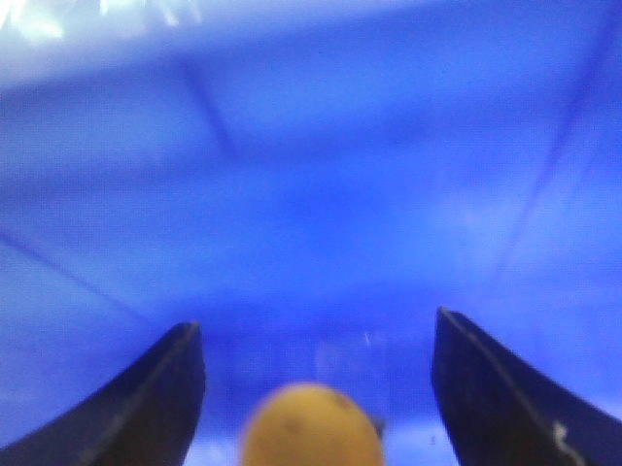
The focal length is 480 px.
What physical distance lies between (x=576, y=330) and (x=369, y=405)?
9.4cm

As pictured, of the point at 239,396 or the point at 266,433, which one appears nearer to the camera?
the point at 266,433

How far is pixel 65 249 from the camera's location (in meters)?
0.143

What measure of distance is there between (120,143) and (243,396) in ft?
0.487

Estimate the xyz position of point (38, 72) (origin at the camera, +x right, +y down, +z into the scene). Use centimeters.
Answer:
(-5.0, -2.8, 8.9)

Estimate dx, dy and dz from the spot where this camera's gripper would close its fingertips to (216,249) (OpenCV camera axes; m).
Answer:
(-0.031, -0.023, 0.032)

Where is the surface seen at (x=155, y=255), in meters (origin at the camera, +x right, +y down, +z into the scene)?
(-0.047, 0.011, 0.149)

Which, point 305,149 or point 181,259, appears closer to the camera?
point 305,149

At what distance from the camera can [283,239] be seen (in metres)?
0.145

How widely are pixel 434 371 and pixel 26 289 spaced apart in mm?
137

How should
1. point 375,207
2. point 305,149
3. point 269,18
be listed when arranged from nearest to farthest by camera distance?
point 269,18 < point 305,149 < point 375,207

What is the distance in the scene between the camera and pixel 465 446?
9.8 centimetres

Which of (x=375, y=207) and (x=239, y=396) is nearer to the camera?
(x=375, y=207)

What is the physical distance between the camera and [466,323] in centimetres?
10.5

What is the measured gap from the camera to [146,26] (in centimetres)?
8.2

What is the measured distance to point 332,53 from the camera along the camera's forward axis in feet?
0.288

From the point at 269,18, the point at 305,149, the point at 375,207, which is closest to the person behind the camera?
the point at 269,18

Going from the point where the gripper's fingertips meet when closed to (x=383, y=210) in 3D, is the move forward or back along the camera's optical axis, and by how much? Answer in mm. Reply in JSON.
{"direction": "forward", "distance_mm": 18}

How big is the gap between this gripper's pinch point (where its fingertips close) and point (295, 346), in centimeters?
10.9

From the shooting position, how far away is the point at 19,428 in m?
0.226

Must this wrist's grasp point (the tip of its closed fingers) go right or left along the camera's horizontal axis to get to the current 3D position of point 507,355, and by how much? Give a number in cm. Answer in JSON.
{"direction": "right", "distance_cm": 3.5}

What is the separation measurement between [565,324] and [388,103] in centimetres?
16.0

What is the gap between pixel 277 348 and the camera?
0.729 ft

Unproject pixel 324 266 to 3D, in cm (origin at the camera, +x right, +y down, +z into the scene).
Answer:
(0.6, 1.5, 16.4)

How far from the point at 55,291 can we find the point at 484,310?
0.563ft

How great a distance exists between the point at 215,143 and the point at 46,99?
3.3 centimetres

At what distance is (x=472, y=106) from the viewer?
10.2 centimetres
